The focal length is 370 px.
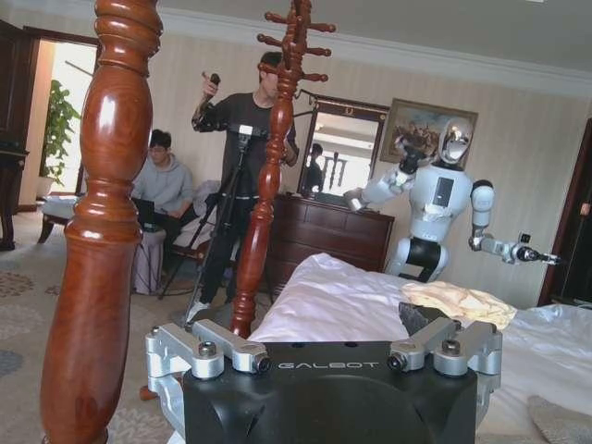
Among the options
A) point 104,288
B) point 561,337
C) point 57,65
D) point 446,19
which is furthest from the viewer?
point 57,65

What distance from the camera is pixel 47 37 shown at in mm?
3945

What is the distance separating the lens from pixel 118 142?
428mm

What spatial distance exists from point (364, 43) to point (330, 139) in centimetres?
99.0

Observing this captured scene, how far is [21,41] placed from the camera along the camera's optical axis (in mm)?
3890

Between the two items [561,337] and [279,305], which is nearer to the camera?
[279,305]

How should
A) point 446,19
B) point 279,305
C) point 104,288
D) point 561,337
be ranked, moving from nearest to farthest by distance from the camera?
1. point 104,288
2. point 279,305
3. point 561,337
4. point 446,19

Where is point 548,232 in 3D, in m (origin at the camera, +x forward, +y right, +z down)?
(3.447, 2.383, 0.056)

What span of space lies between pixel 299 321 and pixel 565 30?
3250 mm

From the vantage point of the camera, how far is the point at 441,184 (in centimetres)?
178.9

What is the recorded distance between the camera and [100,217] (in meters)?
0.433

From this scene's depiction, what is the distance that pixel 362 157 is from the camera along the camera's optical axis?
11.717 ft

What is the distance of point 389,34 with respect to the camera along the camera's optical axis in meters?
3.338

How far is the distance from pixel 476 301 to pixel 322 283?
0.529 metres

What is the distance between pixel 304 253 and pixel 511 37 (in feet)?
8.155

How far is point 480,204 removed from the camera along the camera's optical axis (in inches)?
71.85

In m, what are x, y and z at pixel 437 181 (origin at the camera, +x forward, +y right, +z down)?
(1.794, 0.686, -0.222)

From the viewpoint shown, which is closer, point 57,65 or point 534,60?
point 534,60

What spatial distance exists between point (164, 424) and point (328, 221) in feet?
7.147

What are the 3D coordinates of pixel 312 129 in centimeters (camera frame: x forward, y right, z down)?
(360.2, 14.0, -96.6)

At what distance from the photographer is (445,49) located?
3.409 metres

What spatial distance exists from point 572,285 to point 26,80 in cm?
592.7

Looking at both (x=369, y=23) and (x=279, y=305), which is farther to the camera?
(x=369, y=23)
